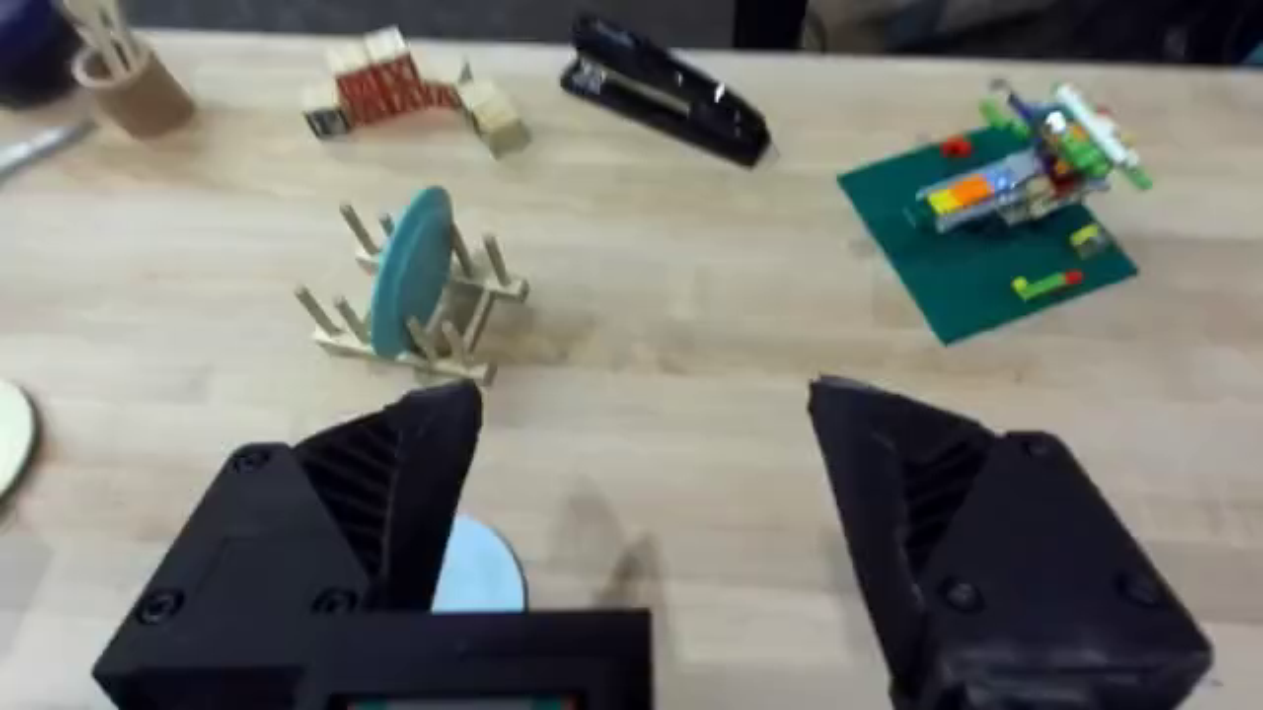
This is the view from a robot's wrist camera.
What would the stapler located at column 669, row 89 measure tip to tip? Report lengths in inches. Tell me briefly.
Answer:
around 6.6 in
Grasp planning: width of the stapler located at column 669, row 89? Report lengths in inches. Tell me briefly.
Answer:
Around 2.2 in across.
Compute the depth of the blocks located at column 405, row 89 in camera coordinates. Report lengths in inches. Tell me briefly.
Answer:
About 23.0 in.
